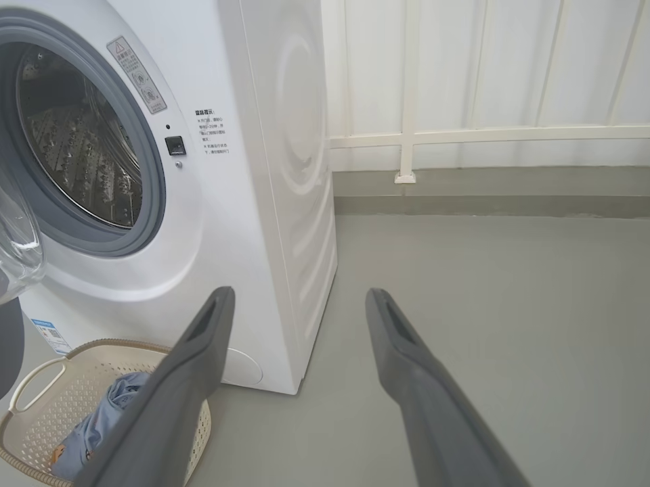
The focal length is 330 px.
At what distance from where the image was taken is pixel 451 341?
2.291 ft

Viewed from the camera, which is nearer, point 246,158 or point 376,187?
point 246,158

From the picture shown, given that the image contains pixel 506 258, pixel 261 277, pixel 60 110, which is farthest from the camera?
pixel 506 258

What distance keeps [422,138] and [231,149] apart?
0.98 metres

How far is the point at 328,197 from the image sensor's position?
0.78 metres

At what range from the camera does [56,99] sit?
55.2 centimetres

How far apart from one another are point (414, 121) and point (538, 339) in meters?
0.78

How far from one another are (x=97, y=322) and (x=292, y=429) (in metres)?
0.42

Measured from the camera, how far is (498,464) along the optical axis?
56 millimetres

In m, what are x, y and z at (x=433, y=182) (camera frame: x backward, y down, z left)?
(-1.266, -0.218, -0.385)

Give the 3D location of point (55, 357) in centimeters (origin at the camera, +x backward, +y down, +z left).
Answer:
(-71.2, 27.4, 65.2)

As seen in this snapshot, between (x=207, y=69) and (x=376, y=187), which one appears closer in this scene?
(x=207, y=69)

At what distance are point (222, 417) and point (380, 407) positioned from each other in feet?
0.94

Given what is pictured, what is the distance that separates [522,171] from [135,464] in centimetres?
145.3

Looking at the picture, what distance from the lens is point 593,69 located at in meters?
1.03

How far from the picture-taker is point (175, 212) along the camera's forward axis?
440 mm

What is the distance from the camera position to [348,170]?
54.78 inches

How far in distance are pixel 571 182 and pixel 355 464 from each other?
112.9 centimetres

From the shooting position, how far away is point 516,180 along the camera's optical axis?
1.20 m

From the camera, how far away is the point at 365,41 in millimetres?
1123

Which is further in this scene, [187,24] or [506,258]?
[506,258]

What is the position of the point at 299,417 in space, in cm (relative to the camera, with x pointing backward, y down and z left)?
(-56.7, 31.0, 4.6)

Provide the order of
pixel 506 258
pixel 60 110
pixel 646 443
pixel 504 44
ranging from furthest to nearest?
pixel 504 44 → pixel 506 258 → pixel 60 110 → pixel 646 443
